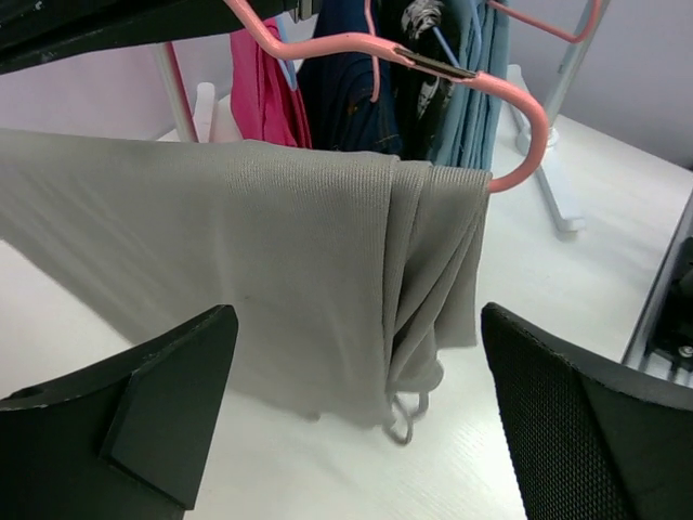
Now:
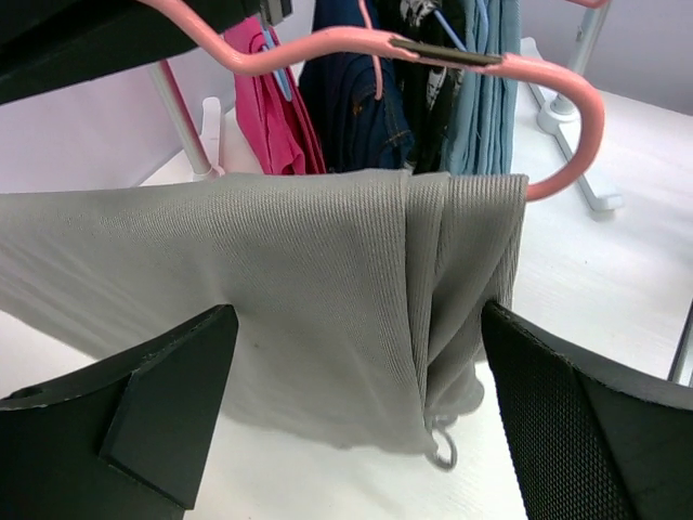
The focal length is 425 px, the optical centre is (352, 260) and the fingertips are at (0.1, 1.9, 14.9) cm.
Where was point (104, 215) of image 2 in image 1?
[131, 161]
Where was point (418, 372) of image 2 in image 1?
[385, 340]
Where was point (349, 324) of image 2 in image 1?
[331, 285]
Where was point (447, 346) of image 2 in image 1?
[412, 317]
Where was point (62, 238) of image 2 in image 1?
[89, 178]
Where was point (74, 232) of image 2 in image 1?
[101, 173]
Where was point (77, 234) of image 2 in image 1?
[104, 176]
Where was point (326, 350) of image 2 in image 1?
[308, 309]
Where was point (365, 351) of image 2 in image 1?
[342, 312]
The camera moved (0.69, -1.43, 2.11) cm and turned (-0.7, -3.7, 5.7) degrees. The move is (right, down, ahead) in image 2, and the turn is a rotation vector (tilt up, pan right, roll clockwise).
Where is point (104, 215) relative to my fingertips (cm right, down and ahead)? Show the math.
Same point in image 1: (131, 161)
Lens distortion: small
Without the rotation = (131, 161) rotated by (0.7, 3.7, -5.7) degrees = (156, 179)
Shift in x = 156 − 104 = 52 px
Pixels from centre = 156 − 352 = -196 px
Depth = (focal length × move right − pixels from centre × move ahead) / shift = (425 × 0.69 − (-196) × 2.11) / 52 = (293.25 − (-413.56)) / 52 = 706.81 / 52 = 13.6 cm
Right of the camera = (x − centre x) × depth / focal length = (104 − 352) × 13.6 / 425 = -7.9 cm
Down from the camera = (y − centre y) × depth / focal length = (215 − 260) × 13.6 / 425 = -1.4 cm
From the fingertips = (right, down, depth) − fingertips = (-7.9, -1.4, 13.6) − (0.1, 1.9, 14.9) = (-8.0, -3.3, -1.3) cm
Between the fingers? no
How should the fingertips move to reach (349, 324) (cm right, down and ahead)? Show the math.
Same point in image 1: (331, 285)
Lens distortion: small
Without the rotation = (331, 285) rotated by (0.7, 3.7, -5.7) degrees = (361, 280)
Shift in y = 280 − 324 = -44 px
Pixels from centre = 280 − 260 = 20 px
Depth = (focal length × move down − pixels from centre × move ahead) / shift = (425 × (-1.43) − 20 × 2.11) / (-44) = (-607.75 − 42.2) / (-44) = -649.95 / (-44) = 14.8 cm
Right of the camera = (x − centre x) × depth / focal length = (349 − 352) × 14.8 / 425 = -0.1 cm
Down from the camera = (y − centre y) × depth / focal length = (324 − 260) × 14.8 / 425 = 2.2 cm
From the fingertips = (right, down, depth) − fingertips = (-0.1, 2.2, 14.8) − (0.1, 1.9, 14.9) = (-0.2, 0.3, -0.1) cm
Between the fingers? yes
